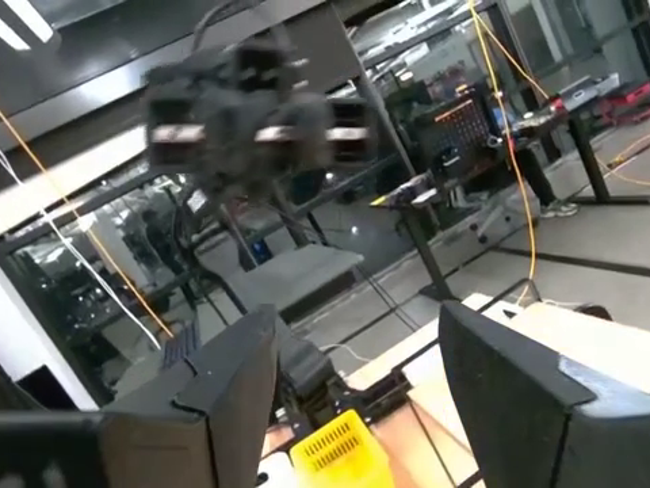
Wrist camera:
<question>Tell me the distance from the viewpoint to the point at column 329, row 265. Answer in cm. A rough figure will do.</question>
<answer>122 centimeters or so.</answer>
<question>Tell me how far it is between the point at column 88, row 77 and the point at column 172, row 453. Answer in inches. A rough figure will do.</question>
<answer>Roughly 158 inches in a straight line.</answer>
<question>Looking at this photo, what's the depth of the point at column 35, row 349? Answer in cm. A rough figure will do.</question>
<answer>Close to 327 centimeters.</answer>
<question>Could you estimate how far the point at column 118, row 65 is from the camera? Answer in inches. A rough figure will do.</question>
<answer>The point at column 118, row 65 sits about 135 inches away.</answer>
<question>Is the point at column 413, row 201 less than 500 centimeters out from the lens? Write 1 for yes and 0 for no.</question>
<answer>1</answer>
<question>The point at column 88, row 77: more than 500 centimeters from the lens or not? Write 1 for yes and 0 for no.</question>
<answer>0</answer>
